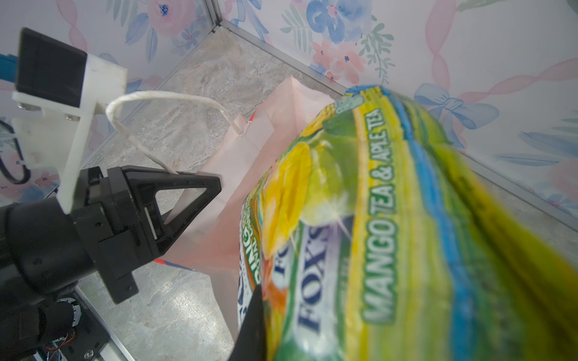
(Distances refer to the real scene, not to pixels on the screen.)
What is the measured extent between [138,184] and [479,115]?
0.577 metres

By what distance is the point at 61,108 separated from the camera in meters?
0.114

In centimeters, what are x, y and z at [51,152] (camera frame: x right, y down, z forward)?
(-13.9, -1.7, 12.7)

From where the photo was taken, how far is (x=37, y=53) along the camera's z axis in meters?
0.106

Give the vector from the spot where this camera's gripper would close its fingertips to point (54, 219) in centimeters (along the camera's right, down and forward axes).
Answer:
(-13.4, -2.8, 3.0)

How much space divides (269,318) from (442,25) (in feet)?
1.585

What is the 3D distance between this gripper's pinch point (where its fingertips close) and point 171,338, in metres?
0.433

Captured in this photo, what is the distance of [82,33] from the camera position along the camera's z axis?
43.6 centimetres

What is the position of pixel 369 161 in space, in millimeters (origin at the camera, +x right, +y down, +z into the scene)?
(31, -6, 65)

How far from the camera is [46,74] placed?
10.9 centimetres

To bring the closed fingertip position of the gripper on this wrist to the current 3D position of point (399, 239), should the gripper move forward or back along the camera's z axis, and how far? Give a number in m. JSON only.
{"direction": "back", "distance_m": 0.040}

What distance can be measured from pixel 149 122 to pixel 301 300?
619 millimetres

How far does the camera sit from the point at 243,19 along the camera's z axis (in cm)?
60.4

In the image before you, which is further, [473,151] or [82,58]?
[473,151]

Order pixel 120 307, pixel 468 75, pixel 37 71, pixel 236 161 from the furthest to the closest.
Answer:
pixel 120 307, pixel 468 75, pixel 236 161, pixel 37 71

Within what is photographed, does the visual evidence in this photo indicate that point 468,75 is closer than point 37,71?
No

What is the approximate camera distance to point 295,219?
0.070 m

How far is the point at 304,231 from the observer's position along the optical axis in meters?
0.066

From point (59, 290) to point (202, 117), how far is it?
46.4cm

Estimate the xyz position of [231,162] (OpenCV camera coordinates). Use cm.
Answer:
(-4.3, -1.8, 20.9)

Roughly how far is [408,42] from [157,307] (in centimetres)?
69.4

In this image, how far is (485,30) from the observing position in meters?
0.310

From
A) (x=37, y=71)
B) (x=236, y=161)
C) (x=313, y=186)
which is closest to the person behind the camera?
(x=313, y=186)

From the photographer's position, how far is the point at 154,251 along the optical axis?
0.524 ft

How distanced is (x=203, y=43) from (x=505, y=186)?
2.737ft

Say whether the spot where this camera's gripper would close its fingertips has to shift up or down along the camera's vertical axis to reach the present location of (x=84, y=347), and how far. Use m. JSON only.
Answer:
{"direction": "down", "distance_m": 0.256}

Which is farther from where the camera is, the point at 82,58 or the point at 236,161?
the point at 236,161
